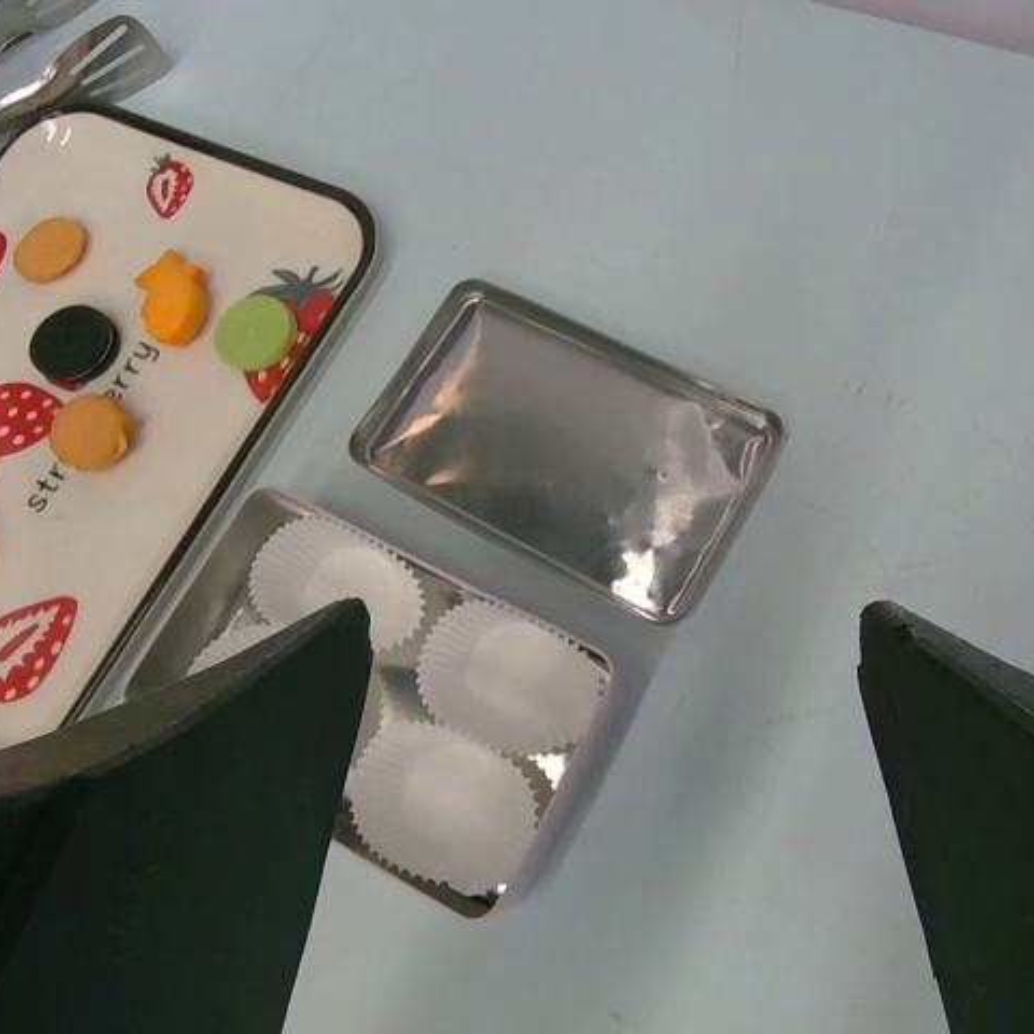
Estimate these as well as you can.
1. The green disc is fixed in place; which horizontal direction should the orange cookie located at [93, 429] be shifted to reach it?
Right.
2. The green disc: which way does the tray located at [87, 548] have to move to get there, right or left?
Right.
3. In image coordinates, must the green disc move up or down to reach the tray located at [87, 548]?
Down.
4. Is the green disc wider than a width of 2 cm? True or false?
True.
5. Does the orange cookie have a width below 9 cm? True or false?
True.
